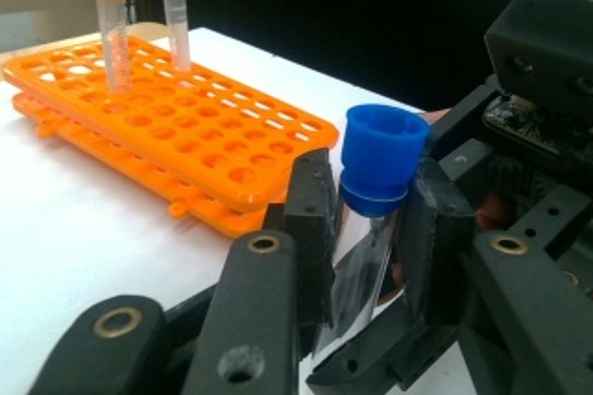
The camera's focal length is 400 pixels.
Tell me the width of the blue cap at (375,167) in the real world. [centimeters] 1.5
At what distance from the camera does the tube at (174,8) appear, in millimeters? 317
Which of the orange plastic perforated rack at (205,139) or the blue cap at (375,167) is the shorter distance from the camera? blue cap
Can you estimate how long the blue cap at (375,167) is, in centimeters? 2.4
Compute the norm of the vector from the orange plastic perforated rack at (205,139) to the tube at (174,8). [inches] 4.6
